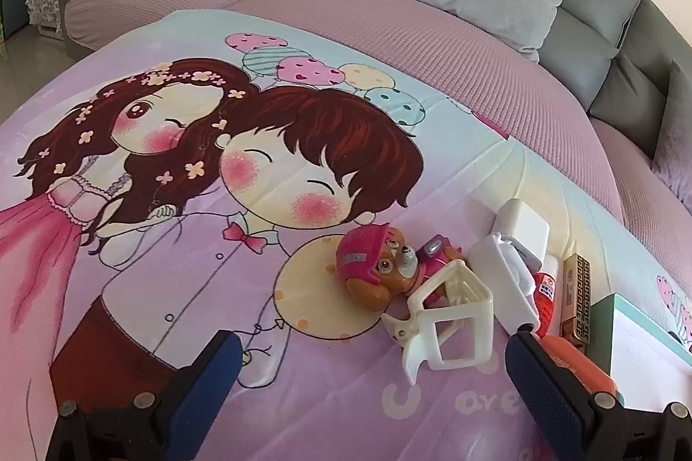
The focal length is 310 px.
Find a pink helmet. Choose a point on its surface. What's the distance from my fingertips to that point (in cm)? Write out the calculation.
Where the fingertips would meet: at (371, 326), depth ~ 13.1 cm
Pink helmet: at (360, 246), depth ~ 14.7 cm
Forward = object depth - fingertip depth = 14.7 - 13.1 = 1.6 cm
Right of the fingertips ~ -0.5 cm
Down from the fingertips ~ -3.4 cm
Distance = sqrt(forward**2 + right**2 + down**2) = sqrt(1.6**2 + (-0.5)**2 + (-3.4)**2) = 3.8 cm
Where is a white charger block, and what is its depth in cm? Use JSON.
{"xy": [519, 223], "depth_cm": 20.2}
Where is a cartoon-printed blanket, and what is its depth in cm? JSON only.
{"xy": [173, 194], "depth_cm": 15.9}
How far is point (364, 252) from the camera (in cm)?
14.6
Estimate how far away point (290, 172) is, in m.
0.190
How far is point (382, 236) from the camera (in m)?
0.149
